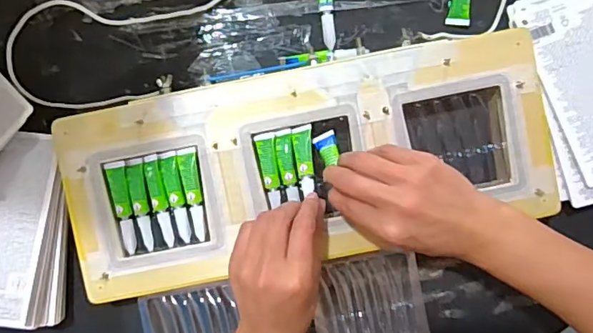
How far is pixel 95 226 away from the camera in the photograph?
45.4 cm

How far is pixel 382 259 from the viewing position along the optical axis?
0.485 meters

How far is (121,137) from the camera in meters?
0.449

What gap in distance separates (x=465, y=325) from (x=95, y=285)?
0.350m

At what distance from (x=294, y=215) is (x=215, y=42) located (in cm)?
19.7

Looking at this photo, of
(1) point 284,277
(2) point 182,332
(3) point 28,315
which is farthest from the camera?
(2) point 182,332

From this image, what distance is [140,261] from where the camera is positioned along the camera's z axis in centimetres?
45.8

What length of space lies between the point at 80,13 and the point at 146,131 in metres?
0.134

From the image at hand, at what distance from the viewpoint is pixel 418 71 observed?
447 millimetres

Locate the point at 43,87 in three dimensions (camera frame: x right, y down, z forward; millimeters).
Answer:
(-234, -73, 476)

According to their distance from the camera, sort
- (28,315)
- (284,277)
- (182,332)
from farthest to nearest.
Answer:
(182,332)
(28,315)
(284,277)

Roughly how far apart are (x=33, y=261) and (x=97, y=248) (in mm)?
56

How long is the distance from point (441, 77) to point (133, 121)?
27.1cm

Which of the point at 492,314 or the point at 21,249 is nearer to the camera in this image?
the point at 21,249

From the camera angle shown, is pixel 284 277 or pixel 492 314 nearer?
pixel 284 277

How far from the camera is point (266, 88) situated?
45.4 cm

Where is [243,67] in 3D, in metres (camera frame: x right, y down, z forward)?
(-0.051, -0.094, 0.487)

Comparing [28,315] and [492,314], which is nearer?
[28,315]

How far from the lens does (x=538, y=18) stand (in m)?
0.466

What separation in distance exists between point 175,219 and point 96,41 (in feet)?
0.606

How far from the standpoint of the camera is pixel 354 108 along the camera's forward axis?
17.67 inches

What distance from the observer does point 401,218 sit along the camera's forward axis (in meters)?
0.366

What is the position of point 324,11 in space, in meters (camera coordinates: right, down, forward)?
(0.026, -0.145, 0.477)
